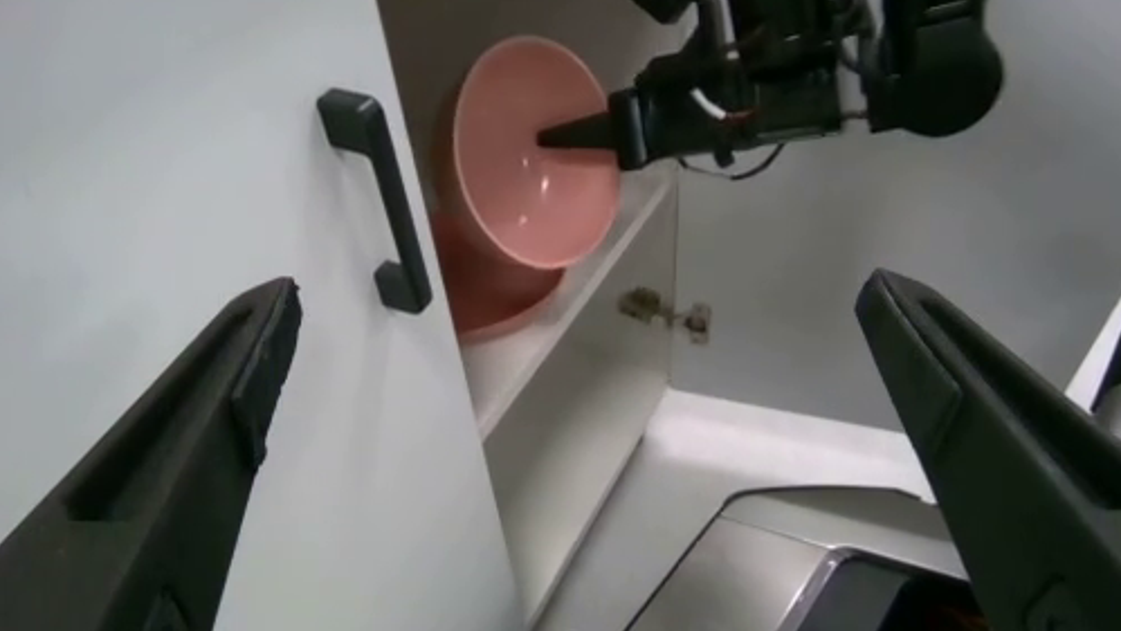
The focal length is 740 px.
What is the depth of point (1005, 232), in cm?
60.8
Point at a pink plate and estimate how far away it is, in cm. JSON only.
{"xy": [502, 293], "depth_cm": 54.2}
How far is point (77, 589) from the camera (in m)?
0.070
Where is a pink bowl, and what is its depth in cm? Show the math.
Location: (531, 198)
Edges: (518, 262), (554, 43)
Size in pixels = sqrt((554 - 518)^2 + (262 - 43)^2) = 222 px
True size: about 14.7 cm
Distance = focal length * true size / size in pixels = 740 * 14.7 / 222 = 49.0 cm
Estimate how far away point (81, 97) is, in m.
0.195
